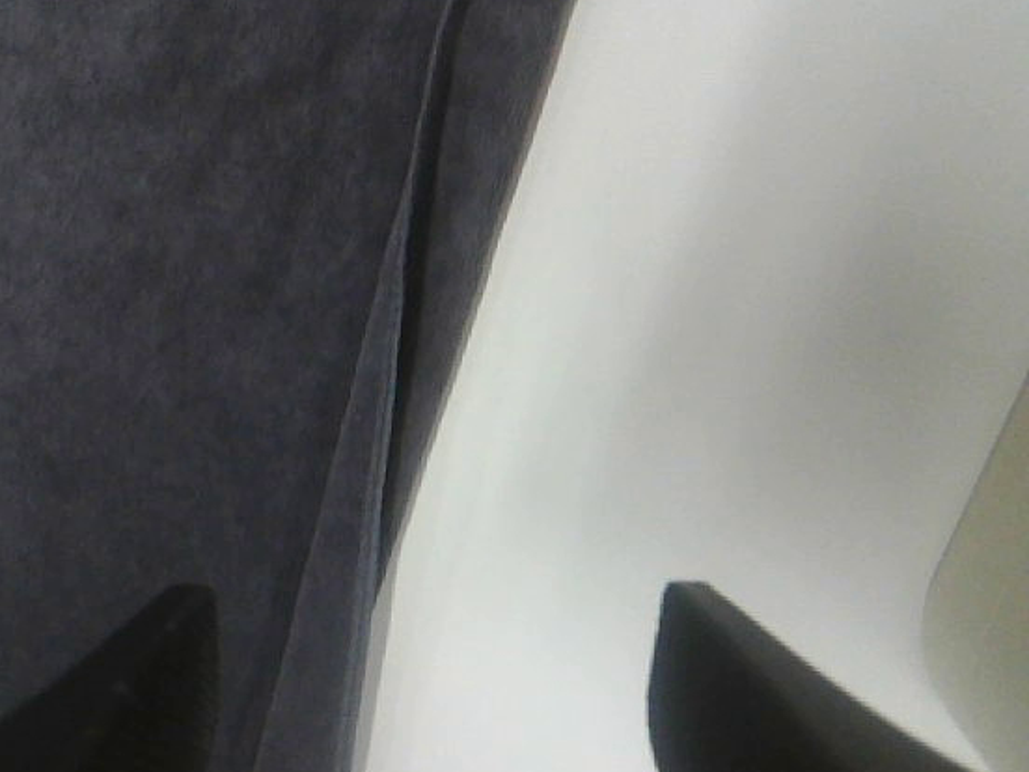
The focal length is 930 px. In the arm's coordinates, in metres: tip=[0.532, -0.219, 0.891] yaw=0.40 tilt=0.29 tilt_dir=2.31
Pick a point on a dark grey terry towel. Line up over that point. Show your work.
Dark grey terry towel: pixel (164, 237)
Where the gripper would land: (471, 472)
Gap right in the picture ≈ -0.088 m
Gap up in the picture ≈ 0.065 m
Picture right, in the arm's axes = (cos(yaw), sin(yaw)) = (cos(0.40), sin(0.40)) = (0.921, 0.389)
Picture up, in the arm's axes = (-sin(yaw), cos(yaw)) = (-0.389, 0.921)
Move = gap right · picture right + gap up · picture up = -0.088 · (0.921, 0.389) + 0.065 · (-0.389, 0.921) = (-0.106, 0.026) m
Target = tip + move = (0.532, -0.219) + (-0.106, 0.026) = (0.426, -0.193) m
Length of the move = √((-0.106)² + 0.026²) = 0.109 m
Lined up before moving (within 0.02 m)? 0.109 ≥ 0.02, so no
